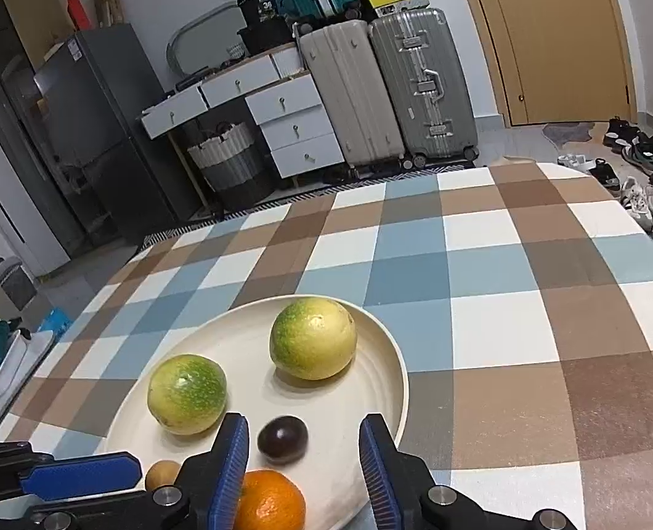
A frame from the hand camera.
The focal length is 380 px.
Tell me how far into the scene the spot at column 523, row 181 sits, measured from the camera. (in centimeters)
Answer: Around 38.0 cm.
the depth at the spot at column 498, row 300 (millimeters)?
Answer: About 241 mm from the camera.
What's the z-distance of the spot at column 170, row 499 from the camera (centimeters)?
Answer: Roughly 6.5 cm from the viewpoint.
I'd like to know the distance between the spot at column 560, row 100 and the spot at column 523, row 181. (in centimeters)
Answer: Around 209.1 cm, point to point.
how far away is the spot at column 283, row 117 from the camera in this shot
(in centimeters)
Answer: That's 177.5 cm.
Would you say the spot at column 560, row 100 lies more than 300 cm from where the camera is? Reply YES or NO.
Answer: NO.
